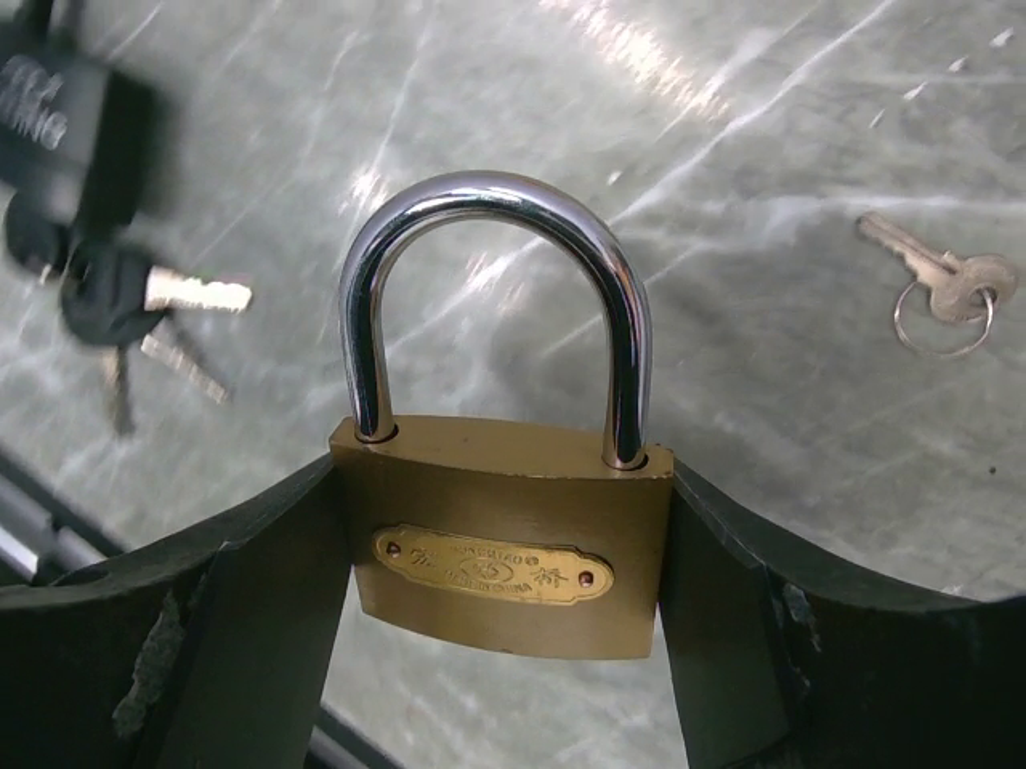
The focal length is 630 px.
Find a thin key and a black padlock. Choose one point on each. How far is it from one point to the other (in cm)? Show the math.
Thin key: at (165, 353), depth ≈ 23.4 cm
Black padlock: at (76, 119), depth ≈ 18.4 cm
Difference in the image plane ≈ 6.7 cm
Depth difference = 23.4 - 18.4 = 5.0 cm
Straight-line distance = √(difference in the image plane² + depth difference²) = √(6.7² + 5.0²) = 8.4 cm
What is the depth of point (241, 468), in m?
0.242
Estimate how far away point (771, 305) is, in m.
0.176
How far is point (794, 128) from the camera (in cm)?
16.2
